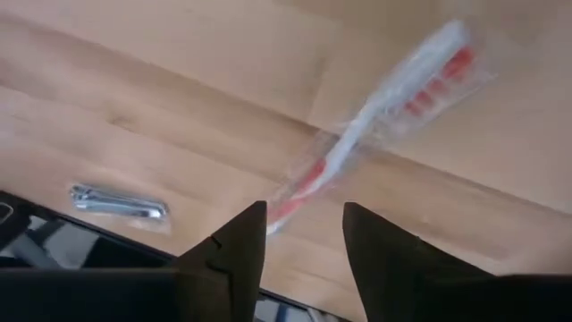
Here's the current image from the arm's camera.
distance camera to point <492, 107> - 11 cm.
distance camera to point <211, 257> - 6 cm.
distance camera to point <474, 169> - 13 cm.
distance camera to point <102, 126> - 18 cm.
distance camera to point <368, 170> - 14 cm.
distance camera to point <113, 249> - 29 cm.
